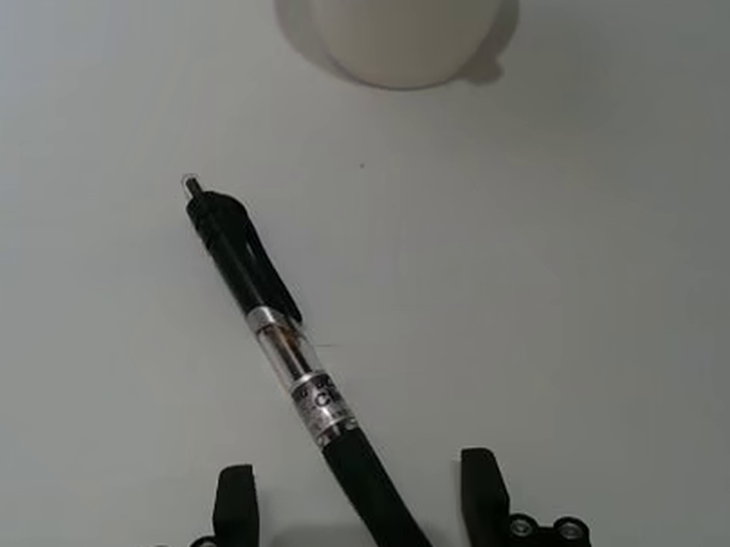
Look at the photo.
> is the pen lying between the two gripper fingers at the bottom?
Yes, its lower end runs between the two fingers.
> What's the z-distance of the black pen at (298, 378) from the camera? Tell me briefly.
The black pen at (298, 378) sits about 19.5 centimetres away.
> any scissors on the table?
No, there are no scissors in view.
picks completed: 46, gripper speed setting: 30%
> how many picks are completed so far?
46 picks
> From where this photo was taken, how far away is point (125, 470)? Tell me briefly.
18.4 centimetres.
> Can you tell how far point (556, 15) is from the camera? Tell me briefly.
Approximately 27.1 centimetres.
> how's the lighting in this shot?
Dim and a bit grey
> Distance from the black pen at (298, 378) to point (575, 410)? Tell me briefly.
8.0 centimetres or so.
